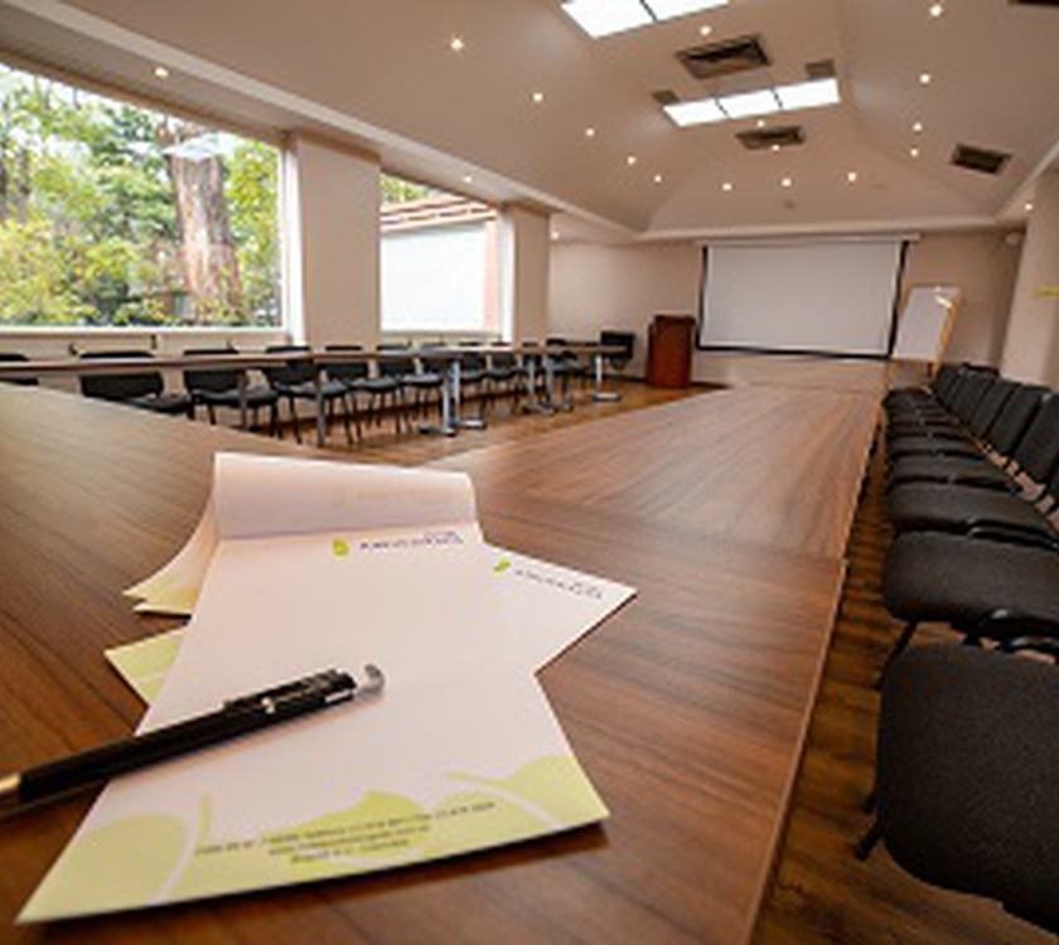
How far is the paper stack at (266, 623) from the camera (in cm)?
38.2
